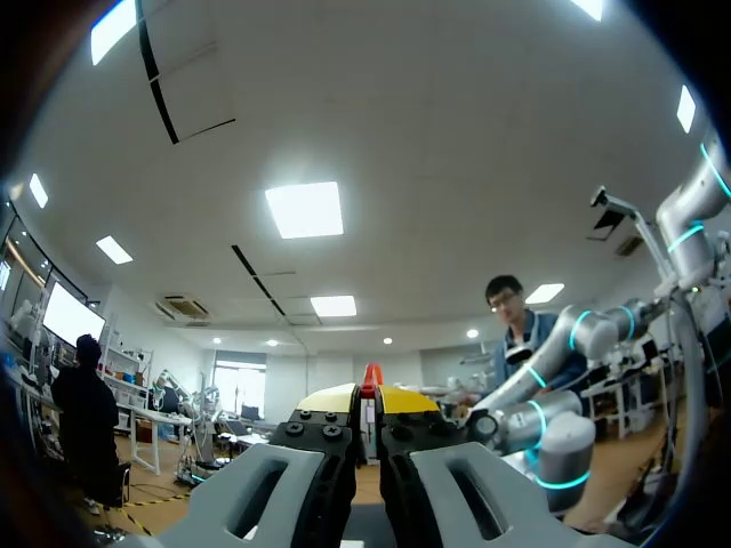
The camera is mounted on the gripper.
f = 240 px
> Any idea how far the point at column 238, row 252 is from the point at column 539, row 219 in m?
3.25 m
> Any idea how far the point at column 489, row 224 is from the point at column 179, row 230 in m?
3.17 m
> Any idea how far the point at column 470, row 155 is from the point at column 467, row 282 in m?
1.99 m
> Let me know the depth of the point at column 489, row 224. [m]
2.17 m.
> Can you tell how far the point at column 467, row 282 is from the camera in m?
Maybe 3.16 m.
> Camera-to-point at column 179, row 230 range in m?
1.88 m, roughly.
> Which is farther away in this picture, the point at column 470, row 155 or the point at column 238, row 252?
The point at column 238, row 252 lies farther out.
